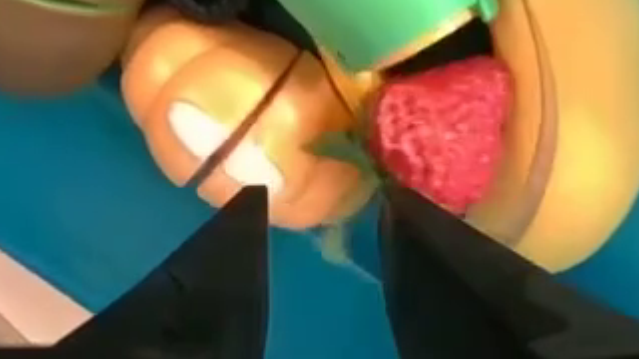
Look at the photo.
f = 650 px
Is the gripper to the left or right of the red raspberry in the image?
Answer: Left
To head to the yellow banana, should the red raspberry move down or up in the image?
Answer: Up
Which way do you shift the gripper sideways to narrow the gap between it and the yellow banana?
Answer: Right
